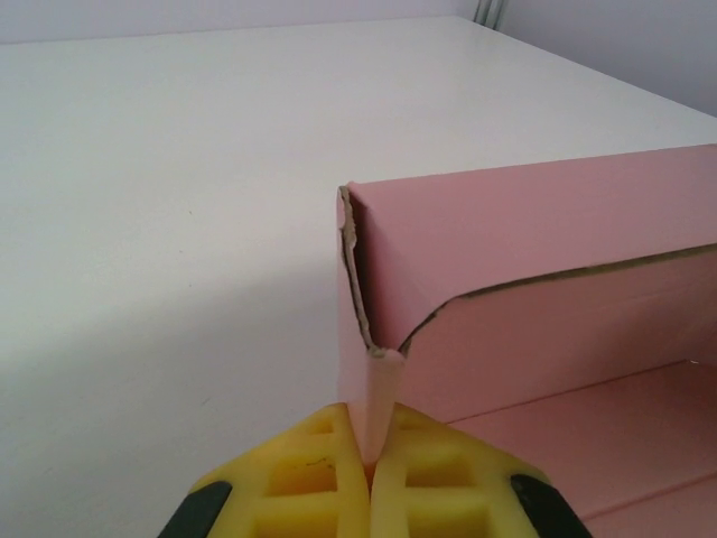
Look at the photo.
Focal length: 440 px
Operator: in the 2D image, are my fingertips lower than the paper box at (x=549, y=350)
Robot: Yes
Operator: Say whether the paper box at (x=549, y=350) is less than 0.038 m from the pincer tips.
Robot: No
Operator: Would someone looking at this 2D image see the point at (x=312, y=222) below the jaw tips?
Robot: No
